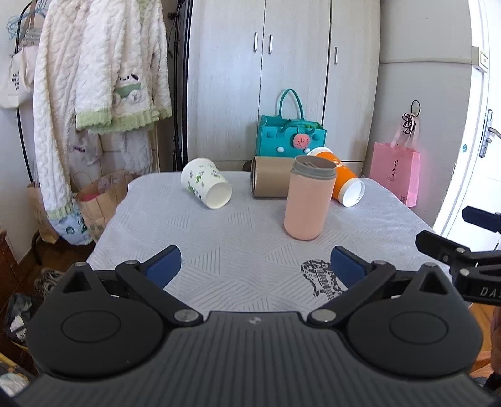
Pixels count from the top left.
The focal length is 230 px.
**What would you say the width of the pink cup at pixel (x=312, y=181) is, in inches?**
2.3 in

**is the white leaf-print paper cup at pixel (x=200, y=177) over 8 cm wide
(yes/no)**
no

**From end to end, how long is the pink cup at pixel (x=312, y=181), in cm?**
12.0 cm

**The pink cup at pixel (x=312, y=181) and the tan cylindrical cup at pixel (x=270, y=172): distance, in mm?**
134 mm

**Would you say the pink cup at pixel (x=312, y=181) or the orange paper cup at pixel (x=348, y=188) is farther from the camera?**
the orange paper cup

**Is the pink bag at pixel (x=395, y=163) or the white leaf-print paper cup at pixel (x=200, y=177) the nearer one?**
the white leaf-print paper cup

